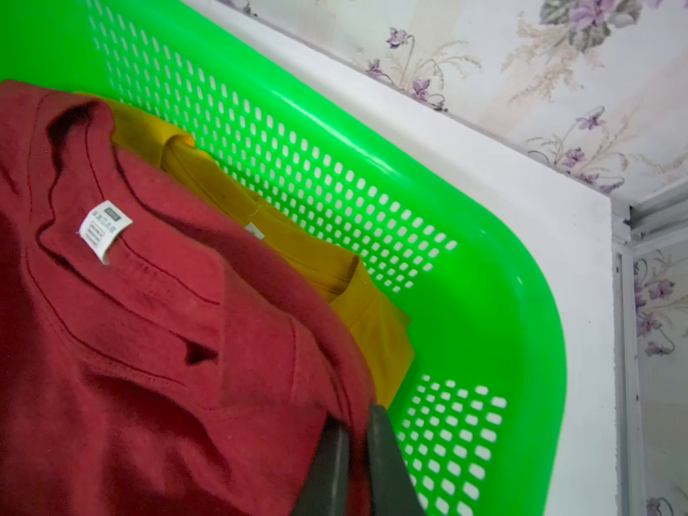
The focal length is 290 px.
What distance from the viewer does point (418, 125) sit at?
29.1 cm

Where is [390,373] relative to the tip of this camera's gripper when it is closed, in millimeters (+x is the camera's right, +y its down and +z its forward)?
(29, 23, 100)

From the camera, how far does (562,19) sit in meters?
0.239

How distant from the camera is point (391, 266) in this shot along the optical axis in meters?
0.197

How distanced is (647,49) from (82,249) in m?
0.422

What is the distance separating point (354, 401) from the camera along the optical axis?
8.4 cm

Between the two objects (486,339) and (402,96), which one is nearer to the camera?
(486,339)

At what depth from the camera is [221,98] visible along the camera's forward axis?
7.07 inches

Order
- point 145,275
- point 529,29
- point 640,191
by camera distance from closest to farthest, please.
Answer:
1. point 145,275
2. point 529,29
3. point 640,191

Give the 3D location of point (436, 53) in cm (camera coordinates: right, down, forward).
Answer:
(9.5, -19.4, 29.1)

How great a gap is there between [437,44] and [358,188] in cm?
21.2

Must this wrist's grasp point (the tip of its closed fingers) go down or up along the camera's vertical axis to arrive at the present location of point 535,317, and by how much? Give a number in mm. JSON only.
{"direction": "up", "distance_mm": 23}

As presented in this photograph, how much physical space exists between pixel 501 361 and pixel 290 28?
0.360m

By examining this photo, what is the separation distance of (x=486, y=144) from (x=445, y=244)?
200 mm

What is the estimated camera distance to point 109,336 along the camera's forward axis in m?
0.136

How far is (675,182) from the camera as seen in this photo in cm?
30.7

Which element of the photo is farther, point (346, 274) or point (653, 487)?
point (653, 487)

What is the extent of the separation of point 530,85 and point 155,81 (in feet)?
1.085

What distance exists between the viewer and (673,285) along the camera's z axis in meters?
0.307

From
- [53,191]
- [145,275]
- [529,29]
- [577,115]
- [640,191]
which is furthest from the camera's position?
[640,191]

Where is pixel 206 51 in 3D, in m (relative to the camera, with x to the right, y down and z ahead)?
(-0.076, -0.107, 0.162)

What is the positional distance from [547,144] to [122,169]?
15.70 inches

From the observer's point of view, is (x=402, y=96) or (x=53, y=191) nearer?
(x=53, y=191)

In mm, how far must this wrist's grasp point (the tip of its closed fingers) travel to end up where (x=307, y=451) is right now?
16

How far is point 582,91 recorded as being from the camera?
273 mm

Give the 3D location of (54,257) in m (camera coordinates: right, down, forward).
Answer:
(-0.143, 0.000, 0.147)

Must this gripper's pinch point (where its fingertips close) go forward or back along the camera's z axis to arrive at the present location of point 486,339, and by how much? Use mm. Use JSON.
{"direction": "forward", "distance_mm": 62}
